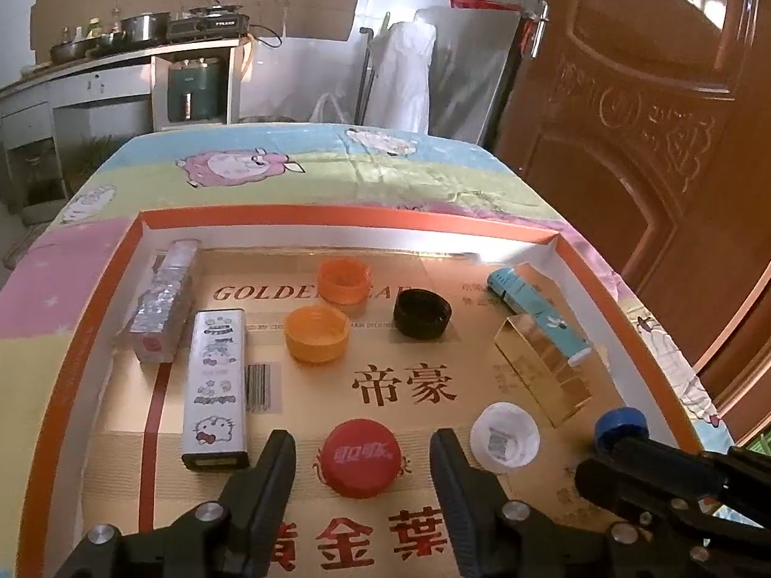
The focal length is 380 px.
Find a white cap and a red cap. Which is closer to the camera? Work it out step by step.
White cap: pixel (505, 436), depth ≈ 15.2 cm
Red cap: pixel (362, 458), depth ≈ 13.2 cm
Depths: 13.2 < 15.2
Closer: red cap
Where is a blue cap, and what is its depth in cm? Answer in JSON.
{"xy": [622, 426], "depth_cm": 14.6}
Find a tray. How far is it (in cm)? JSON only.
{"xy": [63, 380], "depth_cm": 11.4}
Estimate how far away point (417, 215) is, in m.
0.233
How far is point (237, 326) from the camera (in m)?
0.165
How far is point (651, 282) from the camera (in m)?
0.500
